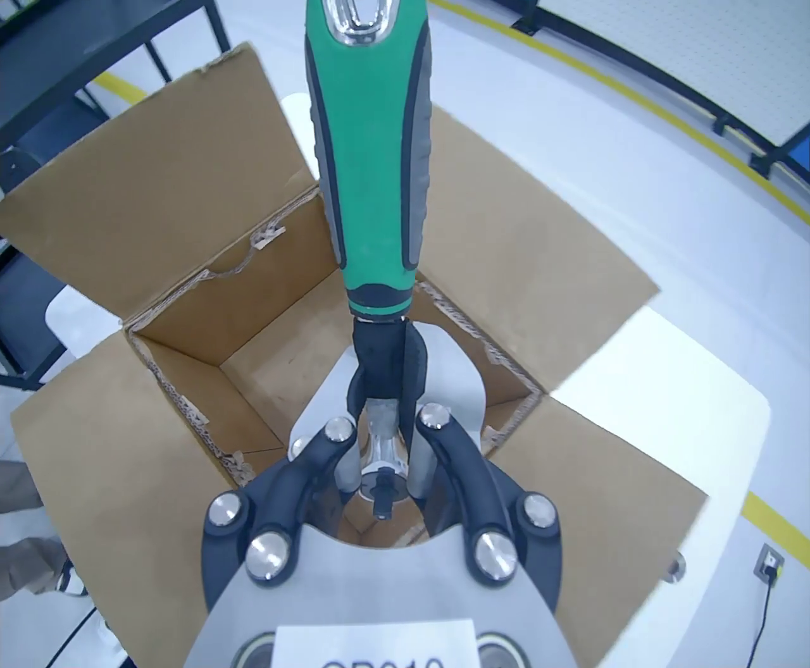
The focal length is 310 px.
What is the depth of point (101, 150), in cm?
20.6
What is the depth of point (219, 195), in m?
0.277
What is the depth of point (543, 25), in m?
1.642
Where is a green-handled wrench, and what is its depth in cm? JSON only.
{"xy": [369, 73], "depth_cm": 6.0}
